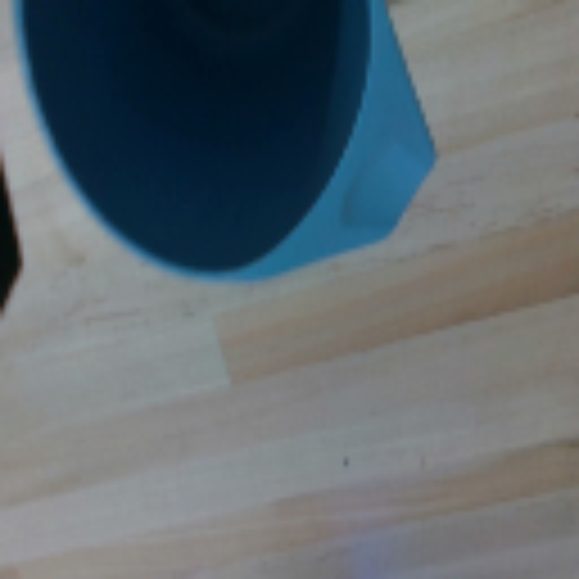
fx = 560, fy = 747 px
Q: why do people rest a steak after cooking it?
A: resting lets the juices settle so less runs out when you cut it.
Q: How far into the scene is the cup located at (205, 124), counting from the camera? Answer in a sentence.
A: Seen from the camera, the cup located at (205, 124) lies at a depth of 178mm.
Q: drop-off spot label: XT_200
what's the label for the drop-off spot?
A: XT_200
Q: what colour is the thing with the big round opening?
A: it's blue, with a much darker inside.
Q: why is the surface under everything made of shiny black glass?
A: it isn't black glass, it's a light surface with a wood-plank look.
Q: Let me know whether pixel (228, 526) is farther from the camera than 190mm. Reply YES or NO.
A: YES.
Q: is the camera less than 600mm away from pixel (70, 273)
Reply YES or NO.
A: YES.
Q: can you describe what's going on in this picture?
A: a blue, cup-like object with a wide round opening sits at the top of the view, over a pale wood-look surface. part of something black pokes in at the left edge, and the rest of the surface is mostly clear.
